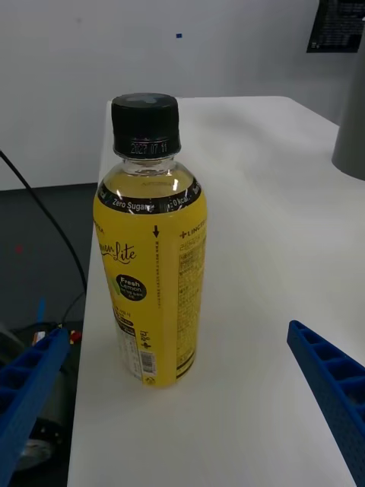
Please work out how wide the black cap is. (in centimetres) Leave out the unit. 2.9
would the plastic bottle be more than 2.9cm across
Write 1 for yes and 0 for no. 1
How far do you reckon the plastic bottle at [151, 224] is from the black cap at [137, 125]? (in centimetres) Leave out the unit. 4.3
